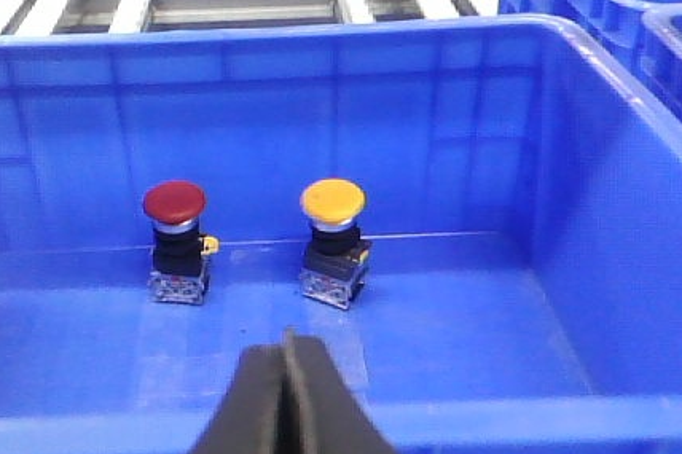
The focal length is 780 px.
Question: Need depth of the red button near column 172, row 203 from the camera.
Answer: Roughly 483 millimetres.

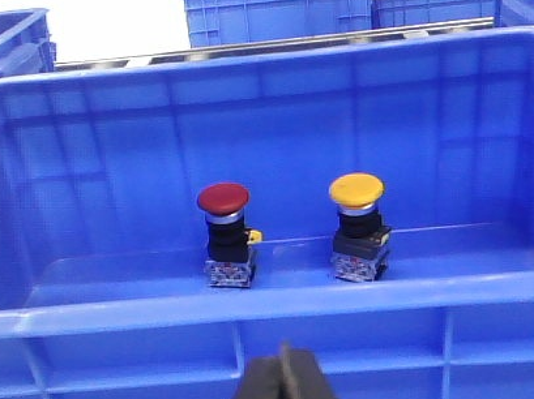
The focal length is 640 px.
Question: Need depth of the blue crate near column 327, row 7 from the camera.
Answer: Roughly 1514 millimetres.

